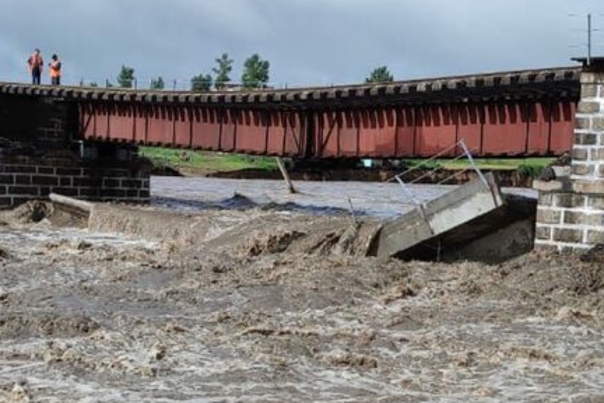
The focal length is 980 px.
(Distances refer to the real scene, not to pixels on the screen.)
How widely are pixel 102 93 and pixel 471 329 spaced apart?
19499 mm

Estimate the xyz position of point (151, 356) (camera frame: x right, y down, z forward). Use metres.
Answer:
(-1.64, 1.69, 10.74)

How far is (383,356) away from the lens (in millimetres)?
11181

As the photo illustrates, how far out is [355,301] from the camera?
579 inches

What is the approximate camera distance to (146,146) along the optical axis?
99.6 ft

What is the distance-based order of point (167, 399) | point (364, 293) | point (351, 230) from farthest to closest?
point (351, 230)
point (364, 293)
point (167, 399)

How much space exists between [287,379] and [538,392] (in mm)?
2447

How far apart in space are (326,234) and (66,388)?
10.2m

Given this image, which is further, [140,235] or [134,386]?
[140,235]

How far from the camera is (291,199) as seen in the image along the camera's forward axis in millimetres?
43168

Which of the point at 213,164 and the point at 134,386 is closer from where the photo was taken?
the point at 134,386

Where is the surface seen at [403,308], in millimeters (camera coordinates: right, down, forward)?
(1466, 1548, 14301)

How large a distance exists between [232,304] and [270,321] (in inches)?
57.6

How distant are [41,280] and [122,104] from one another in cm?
1486

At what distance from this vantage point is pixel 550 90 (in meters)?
19.7

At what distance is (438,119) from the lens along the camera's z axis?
2283 centimetres

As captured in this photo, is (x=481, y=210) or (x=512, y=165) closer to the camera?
(x=481, y=210)

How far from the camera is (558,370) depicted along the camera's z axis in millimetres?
10469

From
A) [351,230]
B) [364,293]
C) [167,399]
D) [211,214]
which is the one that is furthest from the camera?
[211,214]

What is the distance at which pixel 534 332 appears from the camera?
41.6 feet

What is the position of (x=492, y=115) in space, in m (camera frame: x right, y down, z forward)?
(4.18, -1.89, 21.59)

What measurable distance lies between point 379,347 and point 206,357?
212 centimetres

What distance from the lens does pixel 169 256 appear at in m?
19.7
